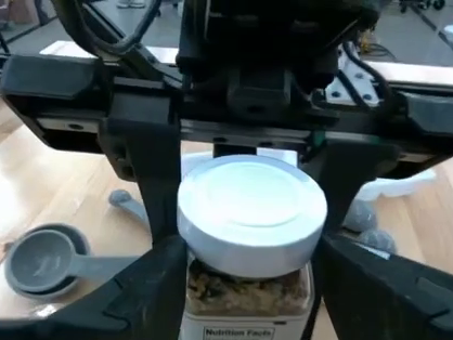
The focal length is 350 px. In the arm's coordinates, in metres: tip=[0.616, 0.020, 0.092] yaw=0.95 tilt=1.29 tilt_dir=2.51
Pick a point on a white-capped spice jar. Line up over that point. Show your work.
White-capped spice jar: pixel (251, 217)
Going straight down, the gripper lands at: (253, 252)
Error right in the image ≈ -0.002 m
Error up in the image ≈ -0.001 m
Image right, in the arm's axes = (cos(yaw), sin(yaw)) = (cos(0.95), sin(0.95)) = (0.582, 0.813)
Image up, in the arm's axes = (-sin(yaw), cos(yaw)) = (-0.813, 0.582)
Move = error right × image right + error up × image up = -0.002 × (0.582, 0.813) + (-0.001) × (-0.813, 0.582) = (0.000, -0.002) m
Goal = tip + move = (0.616, 0.020) + (0.000, -0.002) = (0.616, 0.018) m
Distance to move = √(0.000² + (-0.002)²) = 0.002 m
Lined up before the move (within 0.02 m)? 0.002 < 0.02, so yes
